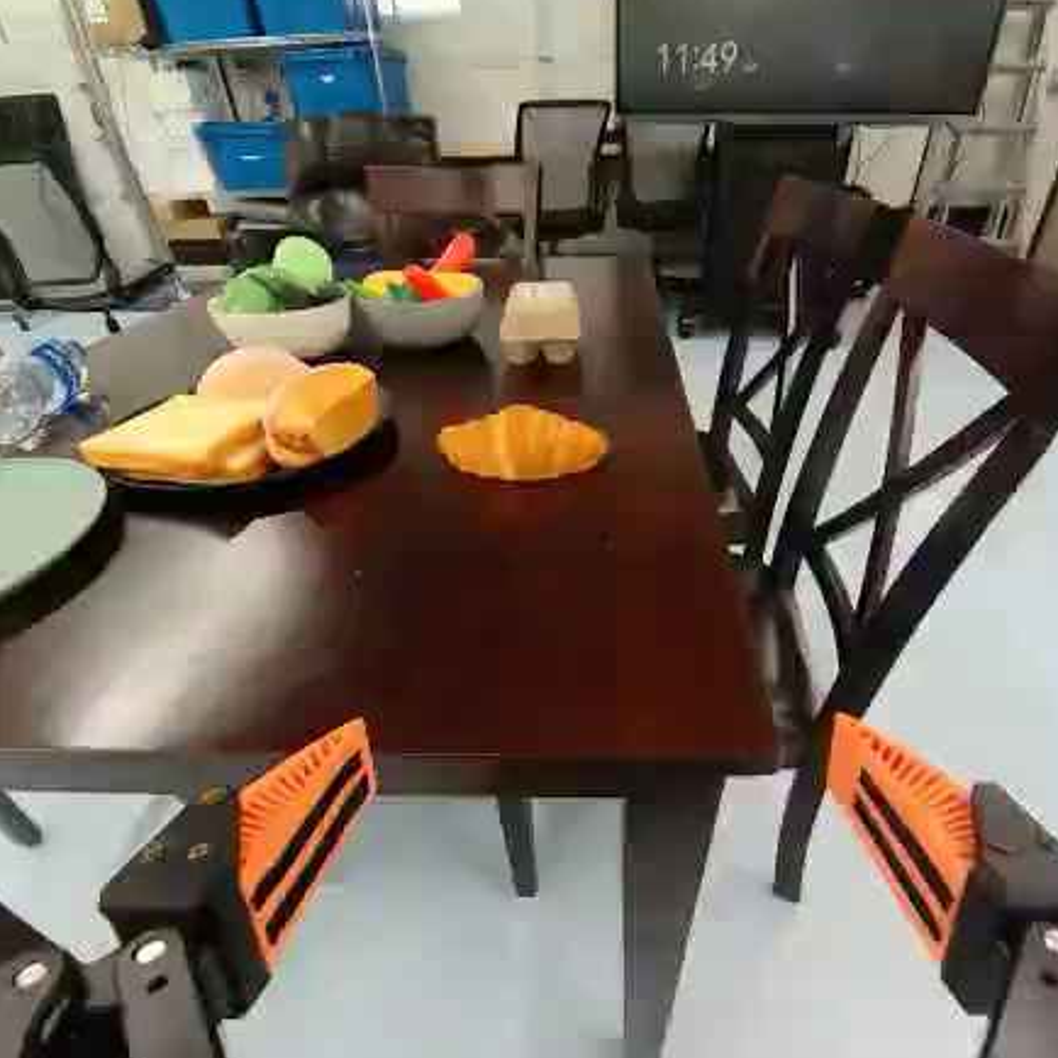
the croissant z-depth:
48.2 cm
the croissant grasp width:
6.4 cm
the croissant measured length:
14.8 cm
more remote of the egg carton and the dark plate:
the egg carton
